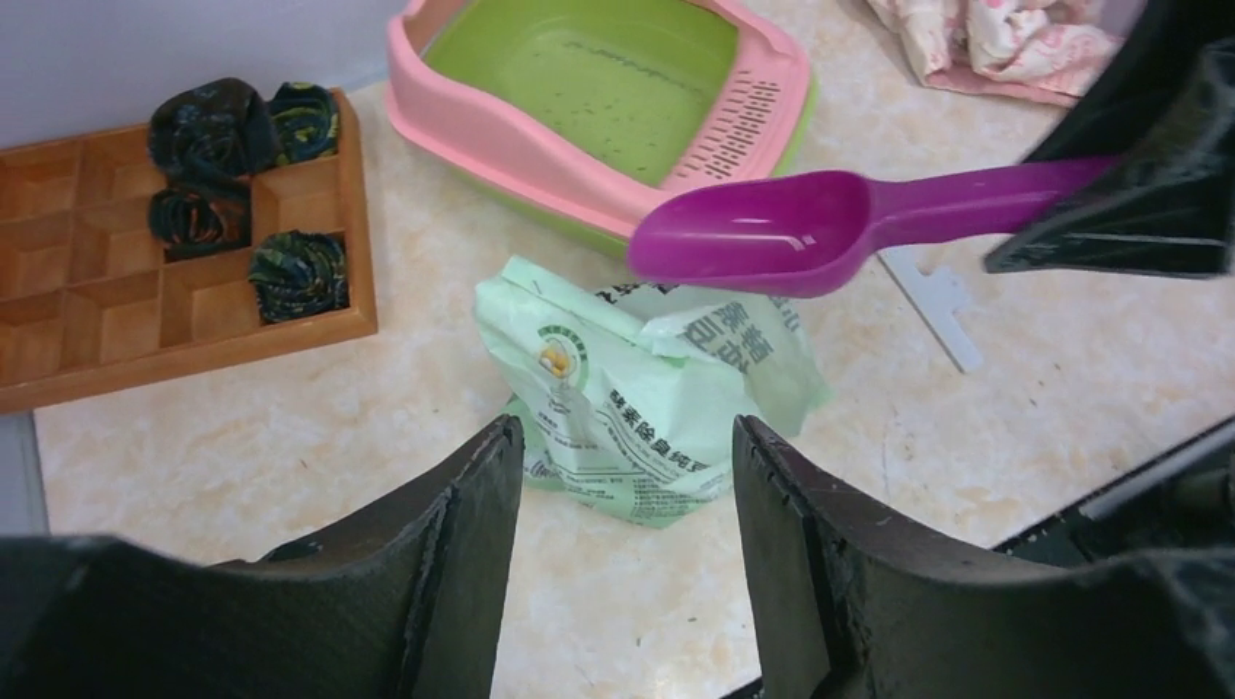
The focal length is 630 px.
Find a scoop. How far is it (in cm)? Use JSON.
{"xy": [765, 236], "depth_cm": 31.1}
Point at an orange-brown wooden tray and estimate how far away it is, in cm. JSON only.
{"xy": [121, 319], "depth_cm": 59.1}
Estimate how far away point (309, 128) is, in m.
0.61
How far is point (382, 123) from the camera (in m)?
0.68
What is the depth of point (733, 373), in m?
0.37
